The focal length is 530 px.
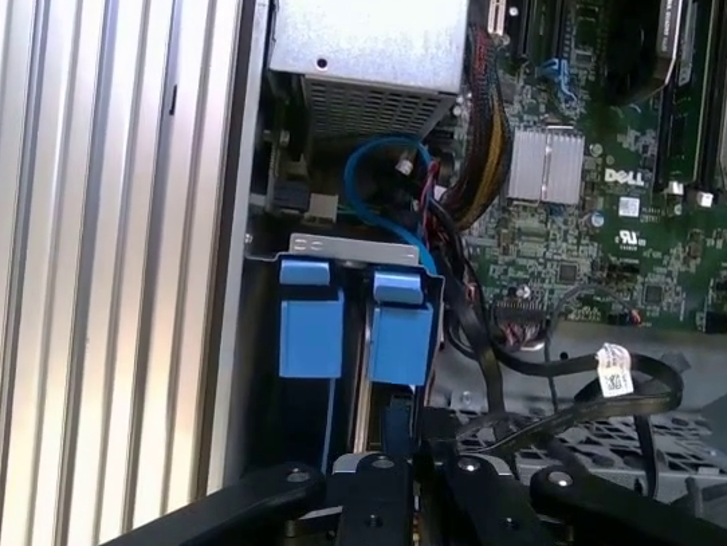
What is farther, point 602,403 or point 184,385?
point 184,385

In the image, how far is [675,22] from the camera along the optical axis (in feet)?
0.825

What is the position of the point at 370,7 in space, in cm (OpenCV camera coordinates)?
(0.2, -8.5, 16.8)

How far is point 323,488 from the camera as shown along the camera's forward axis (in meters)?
0.109

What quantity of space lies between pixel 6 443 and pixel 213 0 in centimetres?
30.3

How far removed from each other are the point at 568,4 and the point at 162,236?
0.286 m

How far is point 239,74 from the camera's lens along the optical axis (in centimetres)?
16.4

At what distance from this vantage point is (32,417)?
328mm

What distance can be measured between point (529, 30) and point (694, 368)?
24.1 centimetres

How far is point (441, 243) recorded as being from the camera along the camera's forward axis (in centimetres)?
24.6

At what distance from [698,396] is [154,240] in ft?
1.200

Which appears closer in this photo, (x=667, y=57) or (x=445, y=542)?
(x=445, y=542)

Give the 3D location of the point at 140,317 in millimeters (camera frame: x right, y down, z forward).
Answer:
(-139, 28, 331)

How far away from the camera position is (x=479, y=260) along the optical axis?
320mm

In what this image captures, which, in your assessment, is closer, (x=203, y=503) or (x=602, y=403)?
(x=203, y=503)

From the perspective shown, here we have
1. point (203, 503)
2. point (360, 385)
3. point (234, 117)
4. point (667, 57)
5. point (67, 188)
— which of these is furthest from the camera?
point (67, 188)

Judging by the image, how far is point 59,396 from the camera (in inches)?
12.96

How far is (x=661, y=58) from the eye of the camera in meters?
0.254

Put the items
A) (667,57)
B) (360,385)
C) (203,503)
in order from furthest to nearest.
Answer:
(667,57), (360,385), (203,503)

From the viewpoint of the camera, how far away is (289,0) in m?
0.166

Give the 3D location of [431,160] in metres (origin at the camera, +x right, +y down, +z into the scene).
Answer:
(0.029, -0.049, 0.228)

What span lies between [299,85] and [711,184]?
0.270 m

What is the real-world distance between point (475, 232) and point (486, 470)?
0.221m
